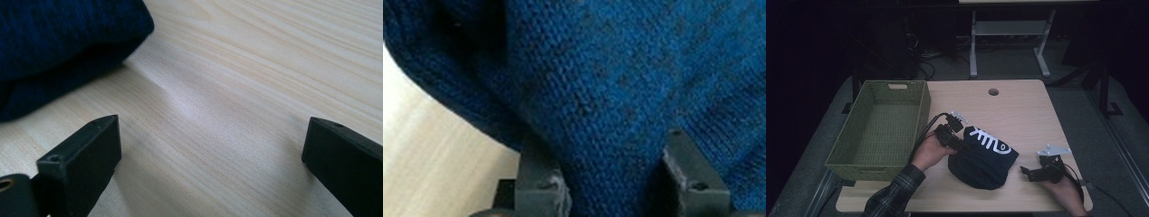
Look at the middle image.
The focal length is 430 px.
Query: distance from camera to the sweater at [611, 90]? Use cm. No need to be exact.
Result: I'd say 8 cm.
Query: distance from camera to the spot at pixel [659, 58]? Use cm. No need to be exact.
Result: I'd say 9 cm.
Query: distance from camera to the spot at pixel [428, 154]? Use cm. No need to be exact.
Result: I'd say 18 cm.
